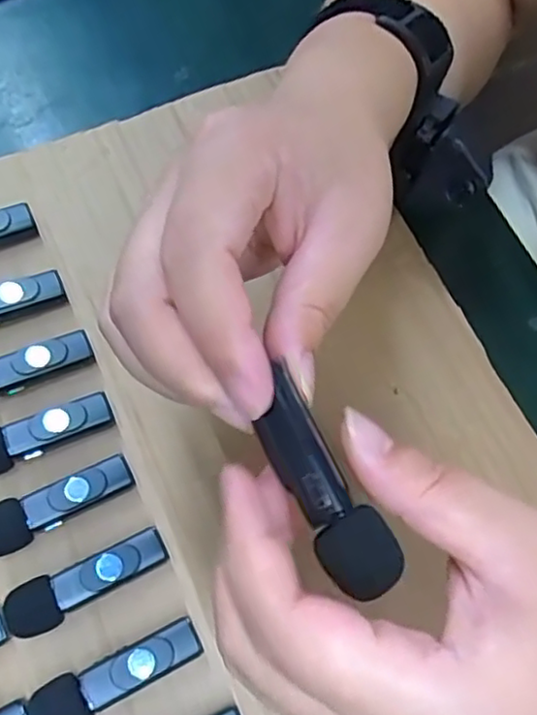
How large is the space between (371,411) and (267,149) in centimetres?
14.9

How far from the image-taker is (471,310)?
32.2 centimetres

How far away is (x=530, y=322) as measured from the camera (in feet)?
1.063

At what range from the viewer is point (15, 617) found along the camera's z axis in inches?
9.42

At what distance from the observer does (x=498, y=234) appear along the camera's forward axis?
1.082 feet

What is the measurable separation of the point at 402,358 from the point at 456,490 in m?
0.145

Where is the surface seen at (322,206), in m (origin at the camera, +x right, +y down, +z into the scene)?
(0.015, -0.044, 0.194)

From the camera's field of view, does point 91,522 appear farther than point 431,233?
No

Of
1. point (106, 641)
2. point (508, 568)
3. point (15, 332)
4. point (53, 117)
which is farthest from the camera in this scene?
point (53, 117)

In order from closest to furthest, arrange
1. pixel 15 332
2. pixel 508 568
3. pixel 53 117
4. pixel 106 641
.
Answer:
pixel 508 568 → pixel 106 641 → pixel 15 332 → pixel 53 117

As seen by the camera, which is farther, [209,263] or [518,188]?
[518,188]

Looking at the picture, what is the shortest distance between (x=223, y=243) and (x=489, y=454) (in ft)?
0.595

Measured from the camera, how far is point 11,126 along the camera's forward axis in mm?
343

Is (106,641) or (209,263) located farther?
(106,641)

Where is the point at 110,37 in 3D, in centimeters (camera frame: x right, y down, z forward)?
(-9.1, -18.1, 37.3)

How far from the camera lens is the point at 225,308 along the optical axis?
164 mm

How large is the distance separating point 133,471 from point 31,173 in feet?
0.543

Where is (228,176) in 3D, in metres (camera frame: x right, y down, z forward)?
(-0.011, -0.046, 0.169)

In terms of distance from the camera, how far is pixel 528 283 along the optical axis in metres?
0.328

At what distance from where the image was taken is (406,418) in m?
0.296

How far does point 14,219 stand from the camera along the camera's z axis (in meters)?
0.304

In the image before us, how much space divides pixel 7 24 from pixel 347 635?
1.233 ft
